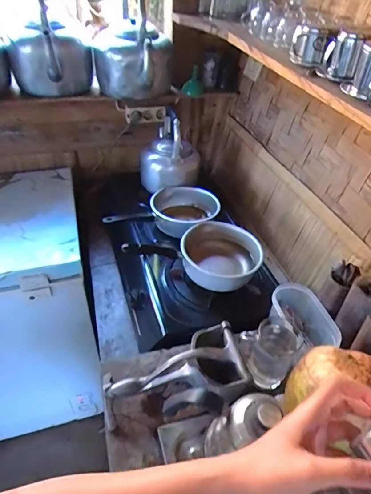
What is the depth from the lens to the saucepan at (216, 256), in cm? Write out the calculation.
Edges: (181, 256), (263, 256)
True span across the view ~ 20.0 cm
Span in pixels = 263 - 181 = 82 px
Focal length ~ 350 px
Distance from the camera = focal length * true span / span in pixels = 350 * 20.0 / 82 = 85.4 cm
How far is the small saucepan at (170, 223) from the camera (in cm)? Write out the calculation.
Edges: (102, 221), (220, 203)
True span across the view ~ 34.2 cm
Span in pixels = sqrt((220 - 102)**2 + (221 - 203)**2) = 119 px
Distance from the camera = focal length * true span / span in pixels = 350 * 34.2 / 119 = 100.6 cm
